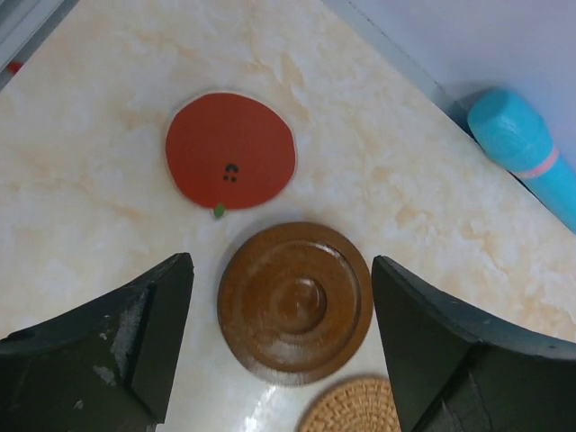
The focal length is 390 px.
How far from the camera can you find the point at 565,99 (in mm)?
275

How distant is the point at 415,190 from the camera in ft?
0.995

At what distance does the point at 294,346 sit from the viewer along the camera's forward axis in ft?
0.865

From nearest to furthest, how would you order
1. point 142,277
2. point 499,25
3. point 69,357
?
point 69,357, point 142,277, point 499,25

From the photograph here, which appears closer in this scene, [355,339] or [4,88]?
[4,88]

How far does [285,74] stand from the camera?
0.270m

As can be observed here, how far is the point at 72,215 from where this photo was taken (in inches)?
8.83

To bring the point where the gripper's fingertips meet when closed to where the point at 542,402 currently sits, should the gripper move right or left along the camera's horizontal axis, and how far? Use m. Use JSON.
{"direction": "right", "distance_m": 0.039}

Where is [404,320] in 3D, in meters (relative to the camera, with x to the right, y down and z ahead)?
(0.033, 0.030, 0.111)

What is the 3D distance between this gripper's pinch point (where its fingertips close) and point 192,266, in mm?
34

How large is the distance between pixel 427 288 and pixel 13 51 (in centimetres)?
25.2

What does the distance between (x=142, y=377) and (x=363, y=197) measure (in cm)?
22.0

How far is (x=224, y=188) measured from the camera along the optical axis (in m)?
0.252

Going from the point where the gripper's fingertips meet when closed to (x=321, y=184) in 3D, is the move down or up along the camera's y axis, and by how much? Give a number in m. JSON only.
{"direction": "up", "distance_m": 0.042}

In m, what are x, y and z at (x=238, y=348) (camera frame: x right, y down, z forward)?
(-0.032, 0.086, 0.251)

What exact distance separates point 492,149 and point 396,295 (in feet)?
0.795

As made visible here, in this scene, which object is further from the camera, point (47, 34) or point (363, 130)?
point (363, 130)

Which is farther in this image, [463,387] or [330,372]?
[330,372]

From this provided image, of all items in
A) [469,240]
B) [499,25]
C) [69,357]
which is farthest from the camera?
[469,240]

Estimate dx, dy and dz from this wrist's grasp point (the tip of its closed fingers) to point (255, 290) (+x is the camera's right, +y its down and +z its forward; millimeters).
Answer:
(-18, 29, 103)

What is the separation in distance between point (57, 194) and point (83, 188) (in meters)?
0.014

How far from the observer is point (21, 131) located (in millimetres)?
216

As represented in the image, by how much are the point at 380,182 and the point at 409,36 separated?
0.384 ft

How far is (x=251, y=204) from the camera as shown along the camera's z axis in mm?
258

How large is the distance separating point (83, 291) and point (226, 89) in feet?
0.505

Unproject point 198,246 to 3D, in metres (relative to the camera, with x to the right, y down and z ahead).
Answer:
(-0.058, 0.019, 0.248)

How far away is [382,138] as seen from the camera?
0.295m
